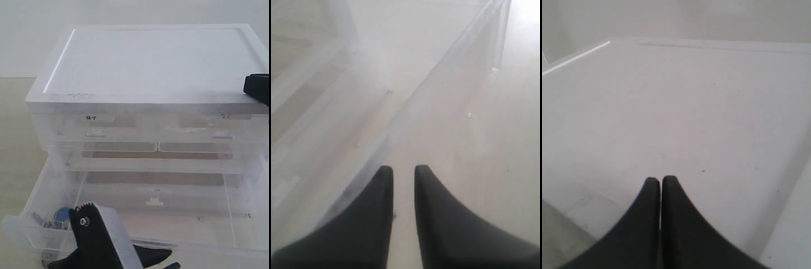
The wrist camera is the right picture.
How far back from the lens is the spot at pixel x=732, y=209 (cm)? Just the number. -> 12.7
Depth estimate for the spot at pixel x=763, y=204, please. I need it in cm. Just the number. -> 12.6
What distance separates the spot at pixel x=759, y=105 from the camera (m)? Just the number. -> 0.197
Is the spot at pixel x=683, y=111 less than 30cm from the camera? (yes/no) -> yes
